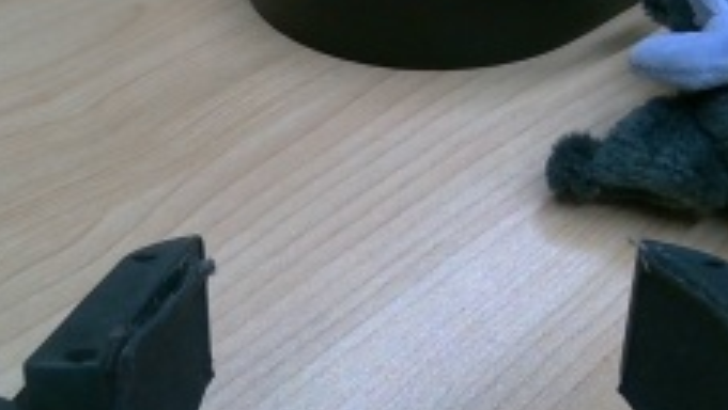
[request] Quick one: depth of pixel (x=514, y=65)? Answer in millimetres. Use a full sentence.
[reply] The distance from the camera to pixel (x=514, y=65) is 234 millimetres.
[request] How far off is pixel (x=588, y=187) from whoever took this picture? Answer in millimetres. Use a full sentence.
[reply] The camera sees pixel (x=588, y=187) at a depth of 182 millimetres.
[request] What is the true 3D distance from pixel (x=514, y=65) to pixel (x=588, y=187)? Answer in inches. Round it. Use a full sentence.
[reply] Measured point to point, pixel (x=514, y=65) and pixel (x=588, y=187) are 3 inches apart.
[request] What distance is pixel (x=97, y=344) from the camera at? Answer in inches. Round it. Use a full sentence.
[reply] The camera sees pixel (x=97, y=344) at a depth of 3 inches.
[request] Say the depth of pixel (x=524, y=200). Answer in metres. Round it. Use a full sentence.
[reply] Pixel (x=524, y=200) sits 0.19 metres from the camera.
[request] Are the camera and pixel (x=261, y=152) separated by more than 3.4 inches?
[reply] Yes.
